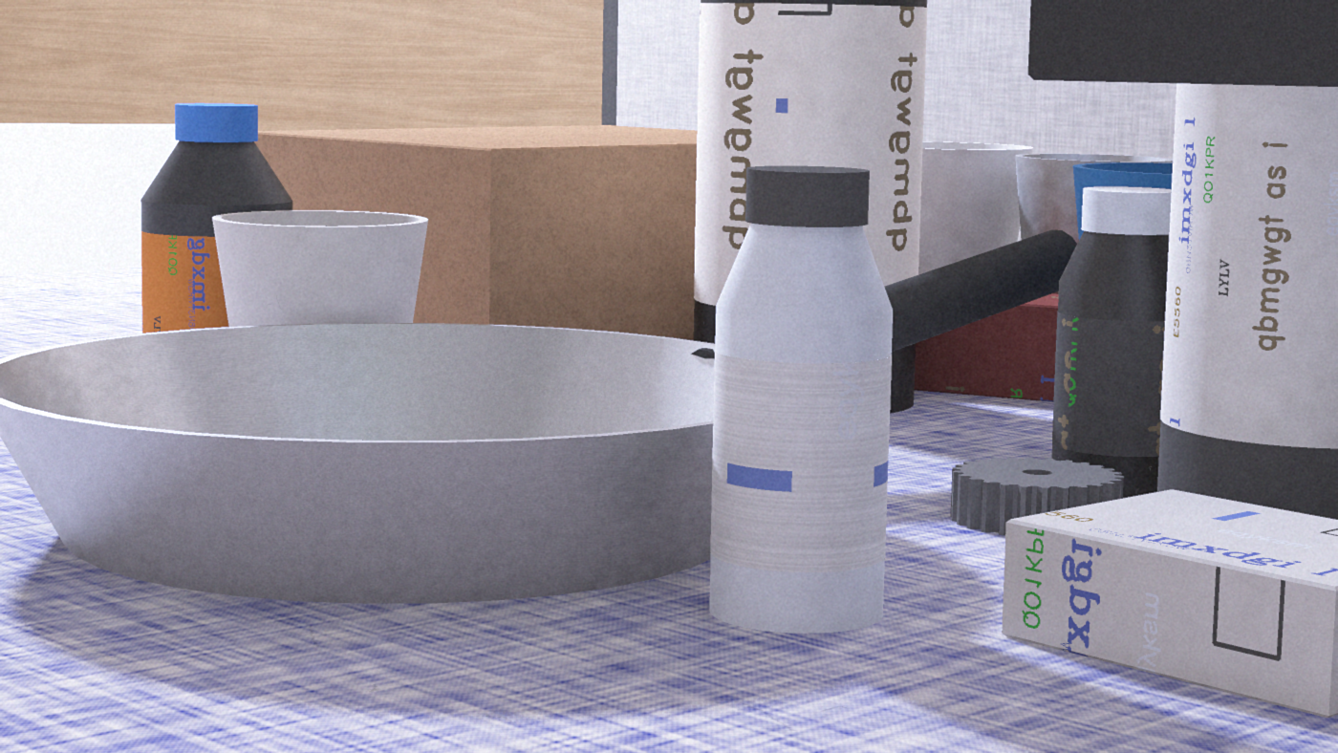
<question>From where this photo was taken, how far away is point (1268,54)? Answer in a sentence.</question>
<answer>The depth of point (1268,54) is 0.407 m.</answer>
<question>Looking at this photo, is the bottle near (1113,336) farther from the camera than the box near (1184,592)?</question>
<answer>Yes.</answer>
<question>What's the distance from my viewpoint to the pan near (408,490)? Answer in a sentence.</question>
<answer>The pan near (408,490) is at a depth of 0.579 m.</answer>
